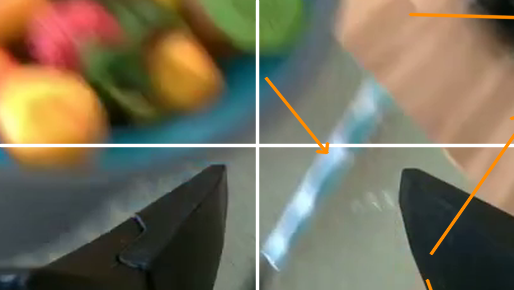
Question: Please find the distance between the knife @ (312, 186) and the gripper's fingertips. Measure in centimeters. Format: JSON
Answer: {"value_cm": 11.3}

